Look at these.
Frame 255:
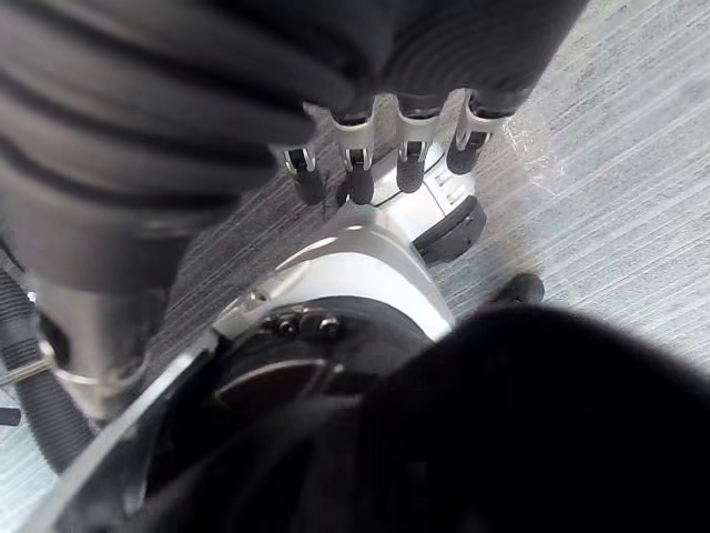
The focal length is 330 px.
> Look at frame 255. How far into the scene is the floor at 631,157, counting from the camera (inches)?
Approximately 22.5 in.
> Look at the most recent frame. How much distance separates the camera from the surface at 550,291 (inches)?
Close to 25.9 in.
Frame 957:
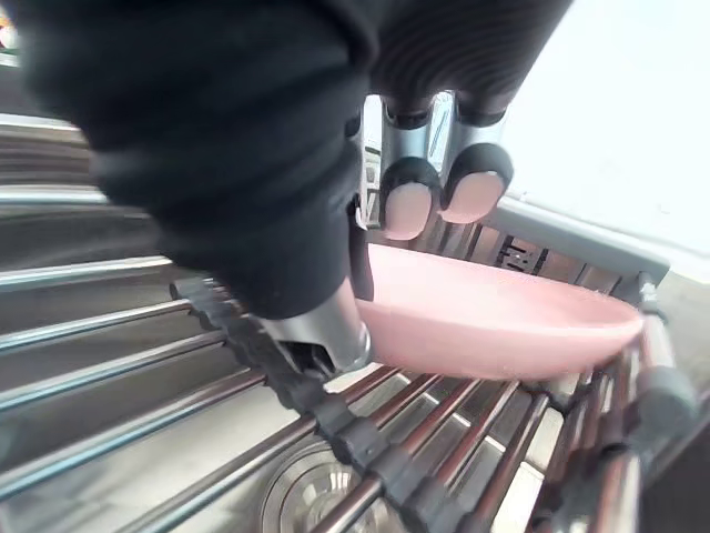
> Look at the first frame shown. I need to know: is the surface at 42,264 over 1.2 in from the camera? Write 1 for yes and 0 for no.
1
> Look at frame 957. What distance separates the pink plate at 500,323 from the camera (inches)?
3.9 in.
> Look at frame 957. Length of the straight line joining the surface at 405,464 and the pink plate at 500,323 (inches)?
It comes to 2.0 in.
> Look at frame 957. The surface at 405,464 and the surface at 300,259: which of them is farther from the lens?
the surface at 405,464
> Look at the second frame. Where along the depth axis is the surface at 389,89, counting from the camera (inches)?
3.2 in or so.
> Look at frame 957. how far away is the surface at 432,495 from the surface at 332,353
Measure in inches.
Around 1.9 in.
